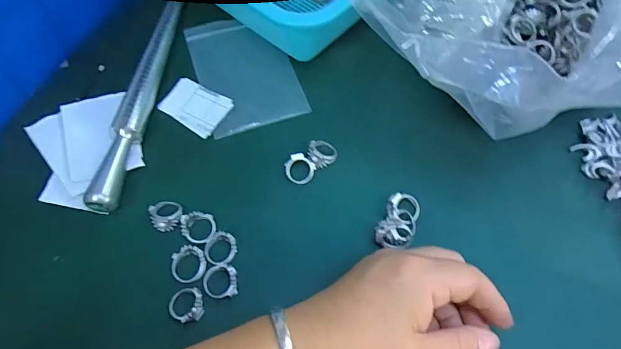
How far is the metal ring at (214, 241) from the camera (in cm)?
28.0
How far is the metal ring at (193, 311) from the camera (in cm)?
26.5
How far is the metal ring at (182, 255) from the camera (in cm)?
27.6
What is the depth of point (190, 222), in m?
0.28
